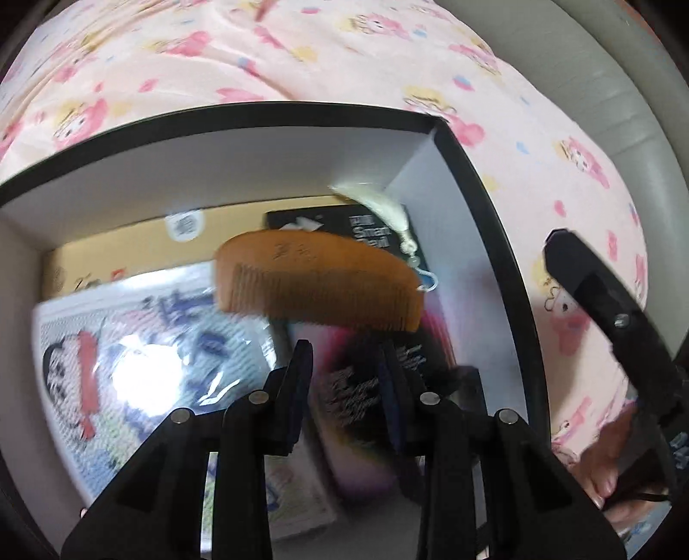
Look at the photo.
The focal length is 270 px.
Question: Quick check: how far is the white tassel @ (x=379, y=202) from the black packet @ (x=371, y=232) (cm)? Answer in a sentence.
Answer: They're about 2.6 centimeters apart.

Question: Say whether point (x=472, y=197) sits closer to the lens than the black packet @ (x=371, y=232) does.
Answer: Yes

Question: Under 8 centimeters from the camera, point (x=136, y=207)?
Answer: No

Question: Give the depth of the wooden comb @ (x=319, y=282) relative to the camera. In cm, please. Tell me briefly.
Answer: 12.2 centimeters.

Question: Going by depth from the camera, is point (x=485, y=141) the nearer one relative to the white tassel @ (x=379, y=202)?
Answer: No

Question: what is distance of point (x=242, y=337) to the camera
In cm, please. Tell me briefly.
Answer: About 12.5 centimeters.

